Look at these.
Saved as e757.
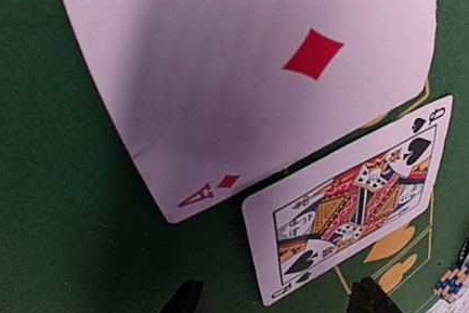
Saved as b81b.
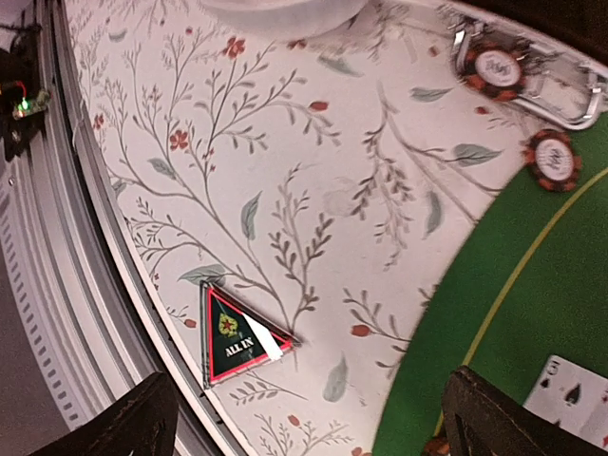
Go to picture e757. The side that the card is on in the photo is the right.
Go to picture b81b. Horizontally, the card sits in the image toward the right.
